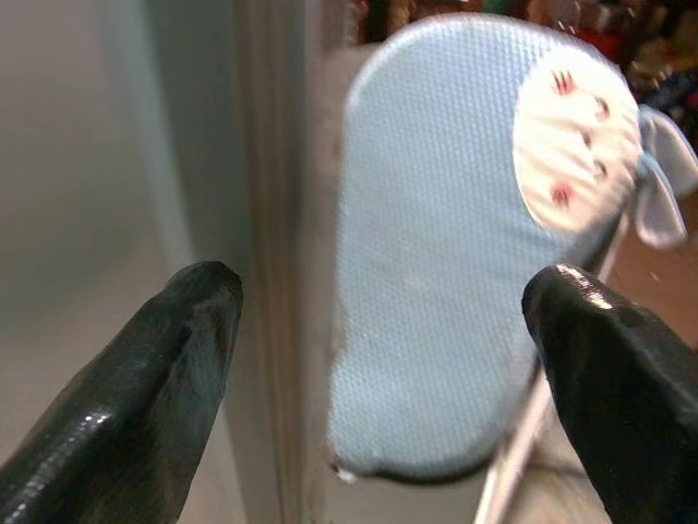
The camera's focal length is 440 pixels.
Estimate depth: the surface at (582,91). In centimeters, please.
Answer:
The camera is 37.5 centimeters from the surface at (582,91).
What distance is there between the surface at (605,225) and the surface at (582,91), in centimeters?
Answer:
Close to 11.7 centimeters.
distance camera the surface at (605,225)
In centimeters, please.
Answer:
I'd say 37.8 centimeters.
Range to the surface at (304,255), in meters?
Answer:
Approximately 0.112 meters.
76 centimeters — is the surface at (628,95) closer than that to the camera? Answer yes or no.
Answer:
yes
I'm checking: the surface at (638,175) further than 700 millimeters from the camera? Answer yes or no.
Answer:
no
